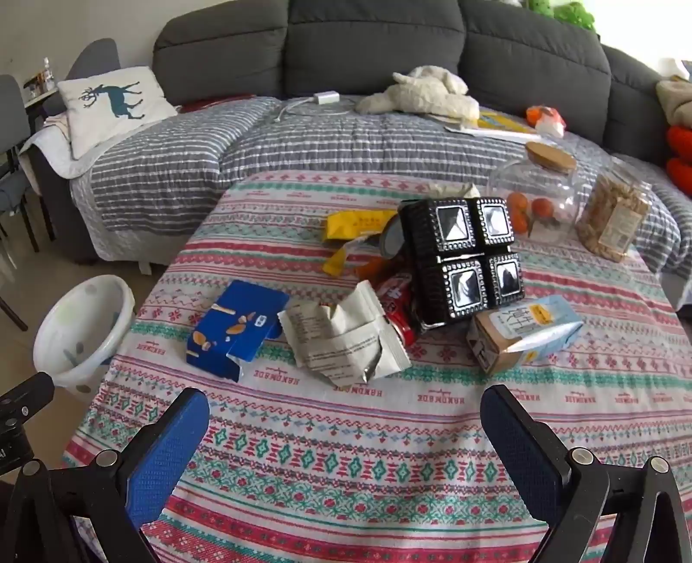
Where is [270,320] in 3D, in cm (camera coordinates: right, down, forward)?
(-7.3, 3.3, 28.3)

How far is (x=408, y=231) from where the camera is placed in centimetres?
27.2

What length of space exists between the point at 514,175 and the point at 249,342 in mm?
413

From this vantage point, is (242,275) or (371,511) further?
(242,275)

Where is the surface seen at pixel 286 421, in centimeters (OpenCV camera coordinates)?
(-4.9, 11.4, 22.6)

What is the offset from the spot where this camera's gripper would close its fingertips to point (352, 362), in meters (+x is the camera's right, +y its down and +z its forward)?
(0.006, 0.028, 0.114)

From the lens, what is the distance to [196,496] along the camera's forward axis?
16.8cm

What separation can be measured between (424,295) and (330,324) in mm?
91

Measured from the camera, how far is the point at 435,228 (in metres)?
0.246

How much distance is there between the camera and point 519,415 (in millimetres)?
75

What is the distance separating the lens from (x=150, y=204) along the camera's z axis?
634mm

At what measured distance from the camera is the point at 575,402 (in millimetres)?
212

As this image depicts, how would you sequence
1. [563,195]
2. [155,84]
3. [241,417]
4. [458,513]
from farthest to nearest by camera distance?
[155,84] → [563,195] → [241,417] → [458,513]

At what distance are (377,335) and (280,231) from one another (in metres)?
0.253

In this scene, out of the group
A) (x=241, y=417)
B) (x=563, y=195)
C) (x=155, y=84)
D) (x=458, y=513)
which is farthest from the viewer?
(x=155, y=84)

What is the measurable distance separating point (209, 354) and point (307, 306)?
105mm

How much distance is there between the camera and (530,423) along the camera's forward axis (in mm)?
70

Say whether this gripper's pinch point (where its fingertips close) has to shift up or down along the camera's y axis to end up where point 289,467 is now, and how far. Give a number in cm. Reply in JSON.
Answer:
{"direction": "down", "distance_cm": 10.5}

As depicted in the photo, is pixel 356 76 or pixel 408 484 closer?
pixel 408 484

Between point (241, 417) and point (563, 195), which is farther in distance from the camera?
point (563, 195)

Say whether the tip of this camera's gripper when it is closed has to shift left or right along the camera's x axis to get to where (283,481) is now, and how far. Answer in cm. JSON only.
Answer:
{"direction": "left", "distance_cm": 4.8}

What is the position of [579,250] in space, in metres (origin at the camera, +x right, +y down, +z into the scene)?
(0.420, -0.063, 0.396)

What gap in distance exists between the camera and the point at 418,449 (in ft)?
0.676

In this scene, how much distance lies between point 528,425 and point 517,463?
0.046ft

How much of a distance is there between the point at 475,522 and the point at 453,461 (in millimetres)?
58

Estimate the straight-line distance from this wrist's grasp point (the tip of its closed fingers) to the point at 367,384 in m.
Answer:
0.135

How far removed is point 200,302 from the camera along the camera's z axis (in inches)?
12.83
